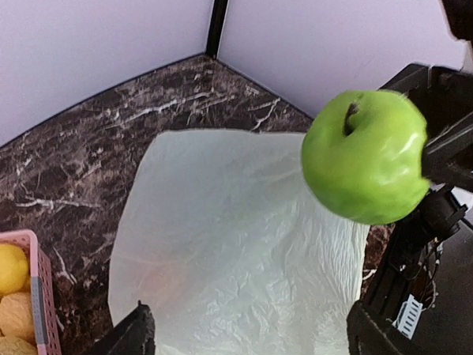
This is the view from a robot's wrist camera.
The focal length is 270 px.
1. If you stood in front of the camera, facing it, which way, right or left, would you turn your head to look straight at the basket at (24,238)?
right
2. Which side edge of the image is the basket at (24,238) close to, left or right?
left
